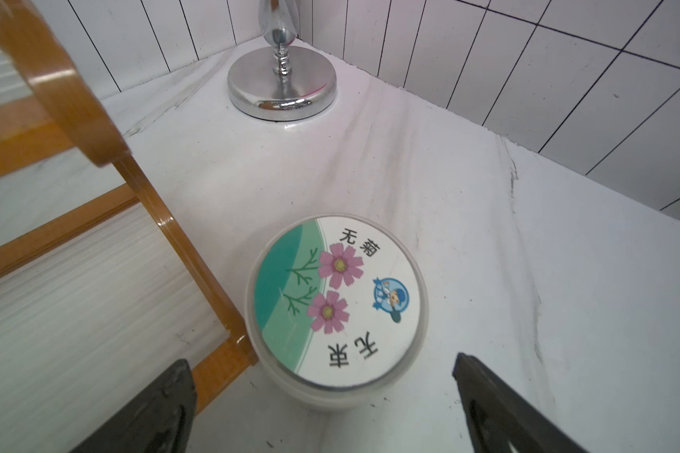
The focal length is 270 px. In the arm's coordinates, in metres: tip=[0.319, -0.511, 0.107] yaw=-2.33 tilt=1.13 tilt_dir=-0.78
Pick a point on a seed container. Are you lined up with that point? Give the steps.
Seed container: pixel (339, 304)
Going straight down, the gripper lands at: (319, 368)
Gap right in the picture: about 0.008 m
Gap up in the picture: about 0.023 m
Picture right, in the arm's axes = (cos(yaw), sin(yaw)) = (cos(-2.33), sin(-2.33)) = (-0.688, -0.725)
Picture up, in the arm's axes = (-sin(yaw), cos(yaw)) = (0.725, -0.688)
Move = gap right * picture right + gap up * picture up = 0.008 * (-0.688, -0.725) + 0.023 * (0.725, -0.688) = (0.011, -0.022) m
Target = tip + move = (0.319, -0.511) + (0.011, -0.022) = (0.330, -0.533) m
Distance to move = sqrt(0.011^2 + (-0.022)^2) = 0.025 m
Lined up (within 0.02 m)? 0.025 >= 0.02, so no
